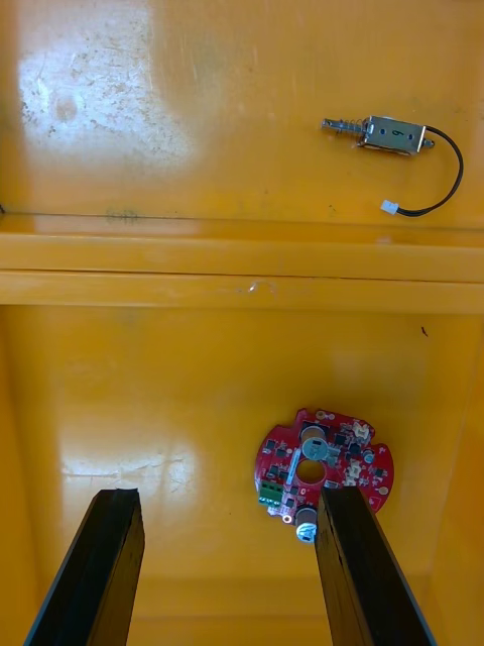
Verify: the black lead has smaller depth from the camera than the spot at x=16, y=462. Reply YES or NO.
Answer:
YES.
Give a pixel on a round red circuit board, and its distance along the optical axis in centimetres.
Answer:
x=321, y=469, 26.9 centimetres
